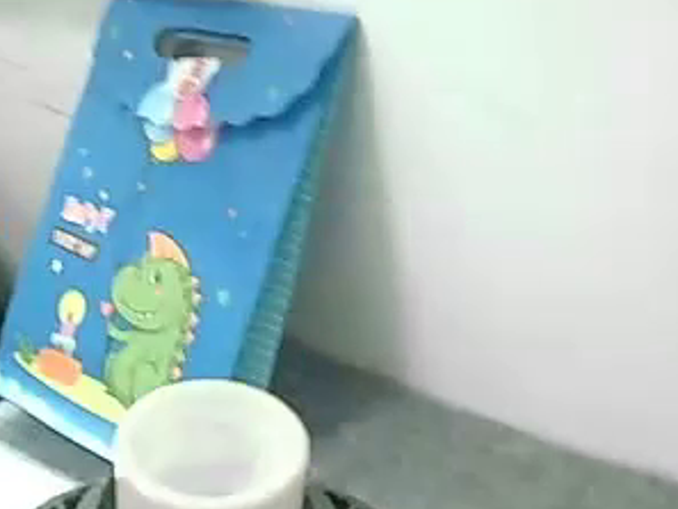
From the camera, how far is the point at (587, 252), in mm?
508 mm, roughly.
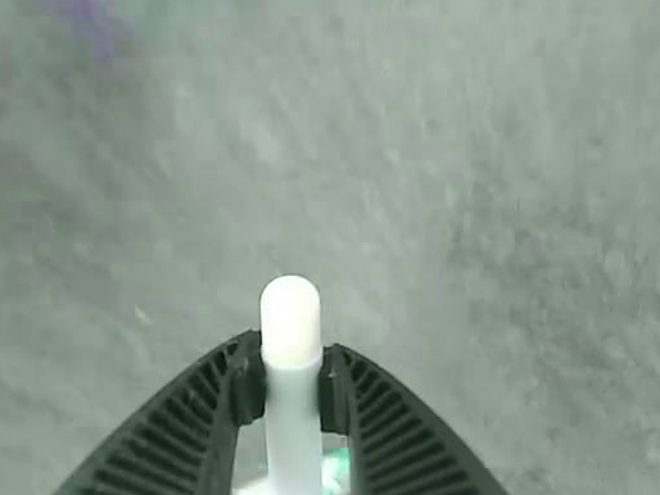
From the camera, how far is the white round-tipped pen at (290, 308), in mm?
118 mm, roughly.
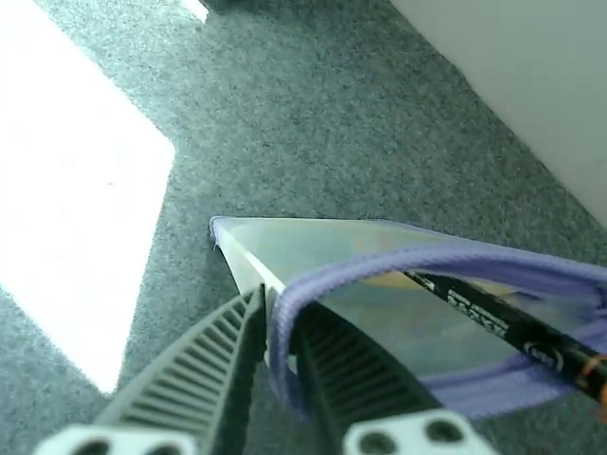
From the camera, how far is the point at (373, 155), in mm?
364 mm, roughly.
